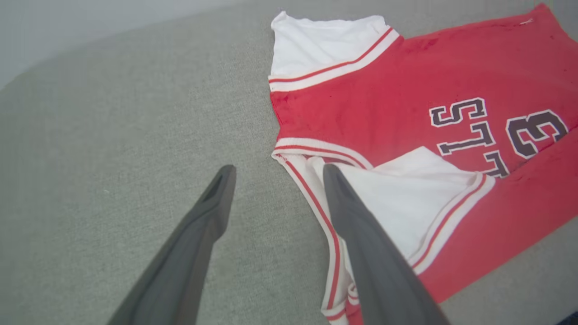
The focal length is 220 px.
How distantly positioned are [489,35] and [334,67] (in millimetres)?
232

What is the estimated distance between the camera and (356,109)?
0.767ft

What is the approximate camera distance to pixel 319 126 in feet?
0.738

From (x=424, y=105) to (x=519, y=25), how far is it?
0.239 metres

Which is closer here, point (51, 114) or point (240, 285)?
point (240, 285)

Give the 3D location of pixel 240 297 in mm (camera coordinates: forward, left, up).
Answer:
(172, 39, -113)

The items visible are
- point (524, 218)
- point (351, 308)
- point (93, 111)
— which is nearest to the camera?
point (351, 308)

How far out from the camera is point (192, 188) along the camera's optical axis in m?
0.204

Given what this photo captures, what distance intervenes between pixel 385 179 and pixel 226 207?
0.151 meters

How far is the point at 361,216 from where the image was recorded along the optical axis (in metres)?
0.074

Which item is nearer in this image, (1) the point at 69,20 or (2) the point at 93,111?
(2) the point at 93,111

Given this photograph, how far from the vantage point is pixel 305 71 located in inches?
9.80

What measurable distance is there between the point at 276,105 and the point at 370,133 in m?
0.102

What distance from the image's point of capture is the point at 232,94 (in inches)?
9.81

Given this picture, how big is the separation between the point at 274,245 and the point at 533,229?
235 millimetres

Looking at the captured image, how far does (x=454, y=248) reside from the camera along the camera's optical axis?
0.589 feet

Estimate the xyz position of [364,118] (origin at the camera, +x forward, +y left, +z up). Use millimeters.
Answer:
(229, -78, 38)

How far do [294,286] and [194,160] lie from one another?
14.6cm

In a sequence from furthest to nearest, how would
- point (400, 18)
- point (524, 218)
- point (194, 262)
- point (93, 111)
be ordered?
point (400, 18)
point (93, 111)
point (524, 218)
point (194, 262)

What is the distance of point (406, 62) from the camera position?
0.865 feet

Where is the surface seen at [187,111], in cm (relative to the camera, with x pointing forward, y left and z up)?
(24.1, 11.2, 4.8)

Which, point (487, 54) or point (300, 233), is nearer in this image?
point (300, 233)

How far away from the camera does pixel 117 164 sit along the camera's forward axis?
0.714 ft
